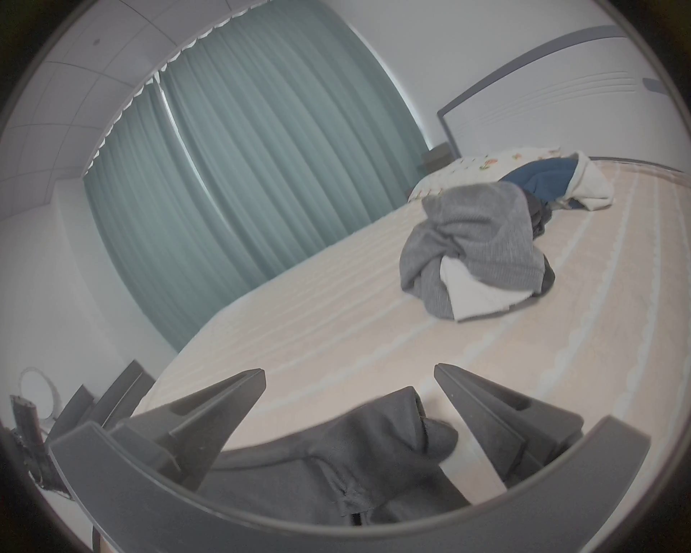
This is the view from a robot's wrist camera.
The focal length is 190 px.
From this vantage point, how far off is the surface at (464, 147)? A rough figure will do. Answer: Approximately 86 cm.
Camera-wise, the surface at (510, 266) or the surface at (203, 282), which is closer? Answer: The surface at (510, 266).
depth of the surface at (269, 278)
A rough figure will do. Answer: Approximately 147 cm.
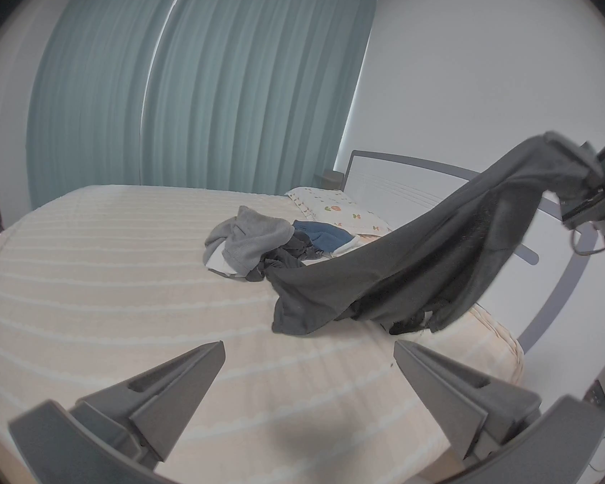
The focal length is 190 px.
From this vantage point, how far off is the surface at (272, 240)? A rough figure will do. Answer: Approximately 47 cm.
Camera-wise, the surface at (254, 98) or the surface at (189, 289), which is closer? Answer: The surface at (189, 289).
depth of the surface at (188, 105)
A rough figure will do. Answer: Approximately 112 cm.
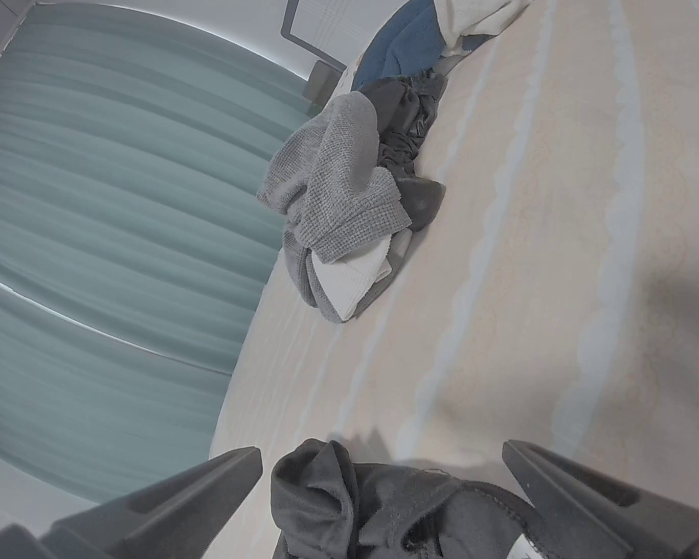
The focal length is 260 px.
From this vantage point, how far off is the surface at (479, 387)? A rough figure will do. Answer: Approximately 11 cm.
Camera-wise, the surface at (327, 355) or the surface at (461, 437), which is closer? Answer: The surface at (461, 437).
depth of the surface at (280, 87)
A rough figure will do. Answer: Approximately 130 cm.
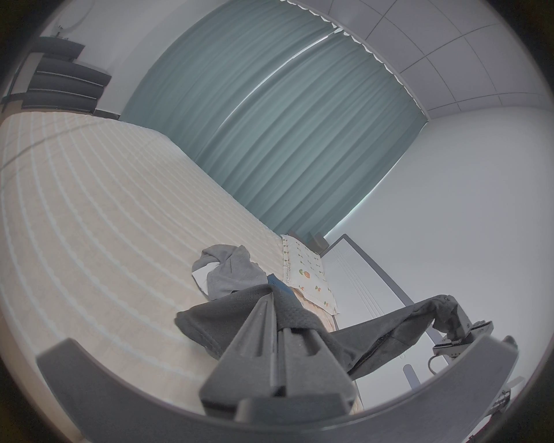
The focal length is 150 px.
From this vantage point, how far off is the surface at (353, 231)? A rough figure will do. Answer: Approximately 135 cm.
depth of the surface at (230, 93)
A rough figure will do. Answer: Approximately 126 cm.
